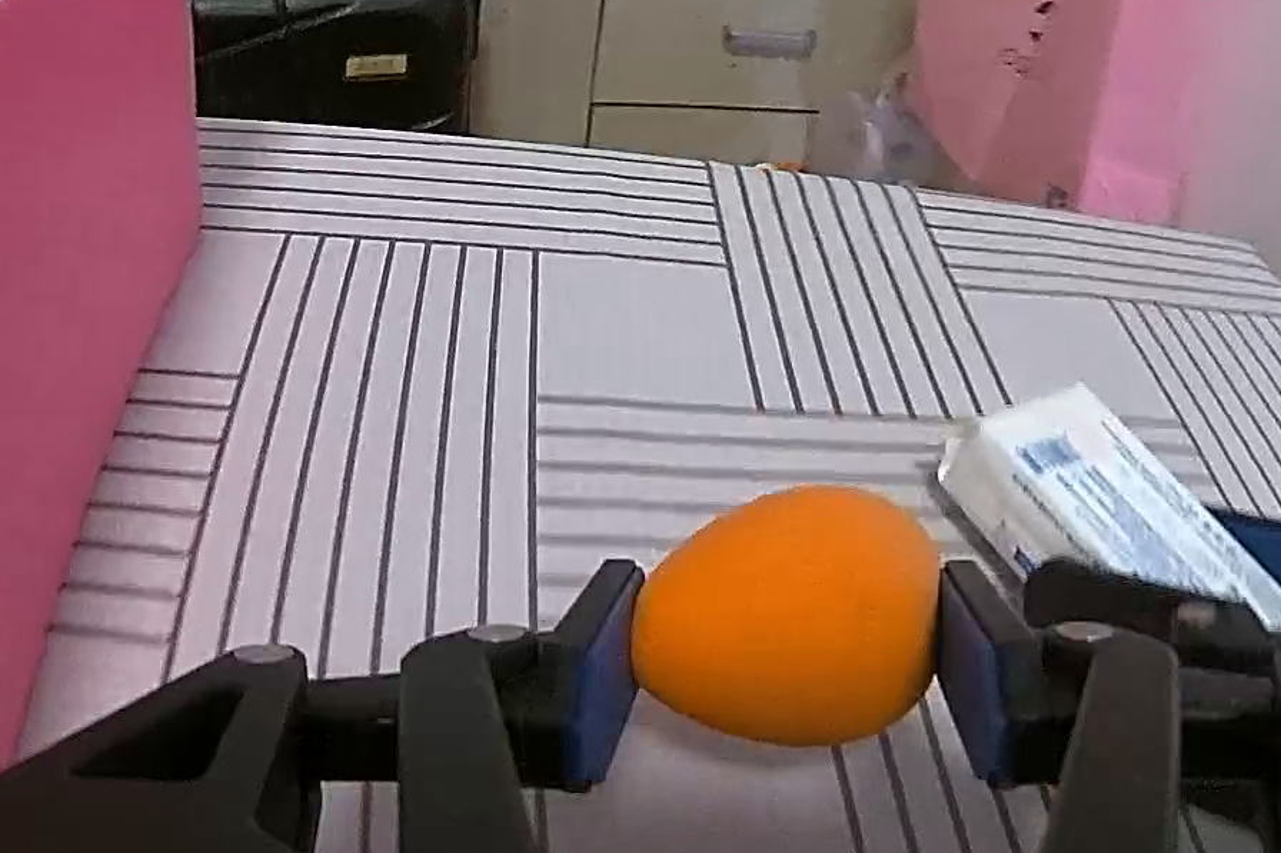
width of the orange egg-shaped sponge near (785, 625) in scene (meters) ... 0.040
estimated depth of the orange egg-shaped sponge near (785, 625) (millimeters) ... 134
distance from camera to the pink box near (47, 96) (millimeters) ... 153
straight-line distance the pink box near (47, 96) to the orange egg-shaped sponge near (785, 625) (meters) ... 0.153
